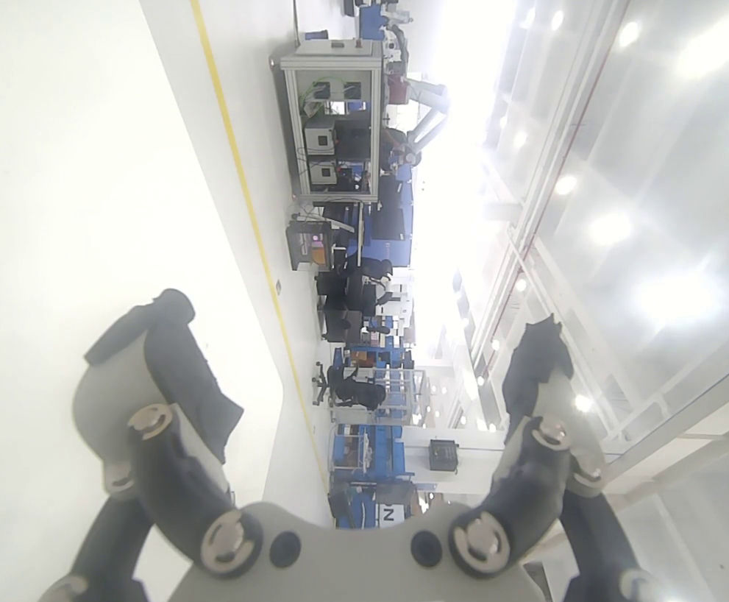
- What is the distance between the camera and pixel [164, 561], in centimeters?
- about 38.6 cm
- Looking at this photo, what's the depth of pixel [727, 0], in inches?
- about 165.5 in
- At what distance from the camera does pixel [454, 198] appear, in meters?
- about 7.367 m
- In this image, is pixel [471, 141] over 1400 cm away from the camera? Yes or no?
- no
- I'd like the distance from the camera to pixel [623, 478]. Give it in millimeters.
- about 5241 mm
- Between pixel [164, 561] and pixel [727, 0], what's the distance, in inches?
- about 285.5 in
